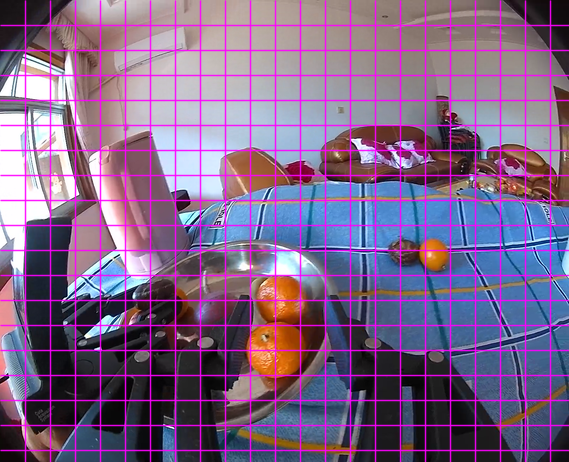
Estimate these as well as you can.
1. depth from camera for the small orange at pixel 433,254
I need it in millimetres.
About 212 mm
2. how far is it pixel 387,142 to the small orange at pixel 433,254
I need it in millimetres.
About 2780 mm
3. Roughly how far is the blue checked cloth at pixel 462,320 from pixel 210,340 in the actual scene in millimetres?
About 217 mm
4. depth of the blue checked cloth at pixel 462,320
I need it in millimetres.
About 152 mm
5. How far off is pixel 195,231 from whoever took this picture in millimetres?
About 406 mm
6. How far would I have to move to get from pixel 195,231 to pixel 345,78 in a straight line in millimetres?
About 2966 mm
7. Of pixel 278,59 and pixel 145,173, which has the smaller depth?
Pixel 145,173
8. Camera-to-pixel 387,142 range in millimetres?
About 2379 mm
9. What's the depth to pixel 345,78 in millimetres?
About 2193 mm
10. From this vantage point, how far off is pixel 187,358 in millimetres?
About 66 mm
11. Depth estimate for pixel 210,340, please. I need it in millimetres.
About 78 mm
